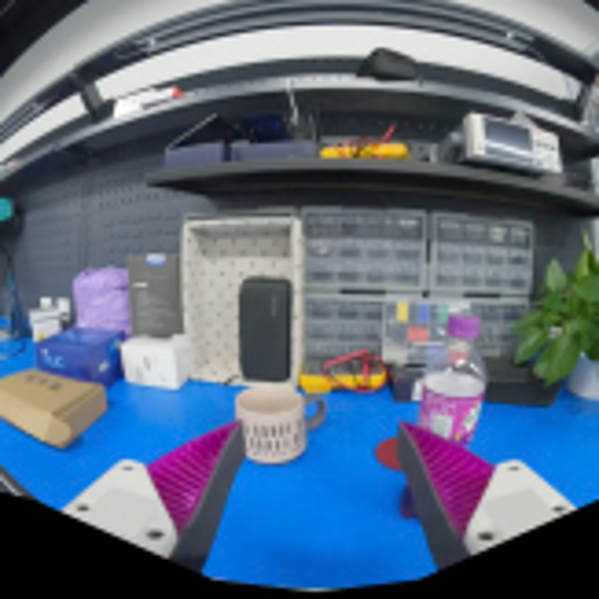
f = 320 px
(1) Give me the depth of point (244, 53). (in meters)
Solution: 0.728 meters
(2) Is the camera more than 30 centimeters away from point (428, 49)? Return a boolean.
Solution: true
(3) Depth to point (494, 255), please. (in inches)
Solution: 25.1 inches
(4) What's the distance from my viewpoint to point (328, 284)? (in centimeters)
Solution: 70.1 centimeters
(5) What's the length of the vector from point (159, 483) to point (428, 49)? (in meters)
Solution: 1.038 meters
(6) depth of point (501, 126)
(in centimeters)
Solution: 42.5 centimeters
